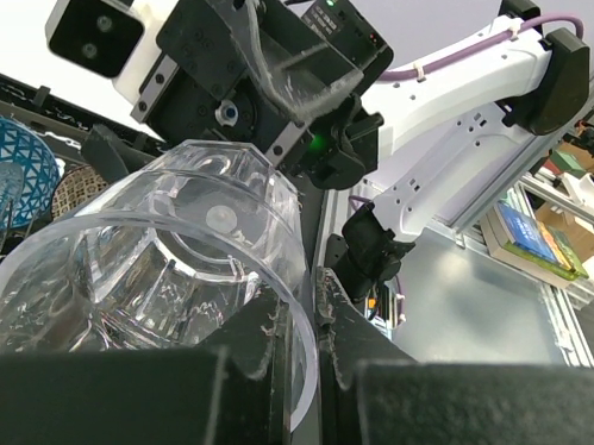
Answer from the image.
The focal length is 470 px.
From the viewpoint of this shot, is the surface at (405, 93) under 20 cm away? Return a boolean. False
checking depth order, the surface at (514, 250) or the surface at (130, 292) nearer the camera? The surface at (130, 292)
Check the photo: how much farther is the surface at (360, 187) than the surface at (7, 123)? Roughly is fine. 47 cm
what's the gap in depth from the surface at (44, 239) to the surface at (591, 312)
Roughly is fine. 256 cm
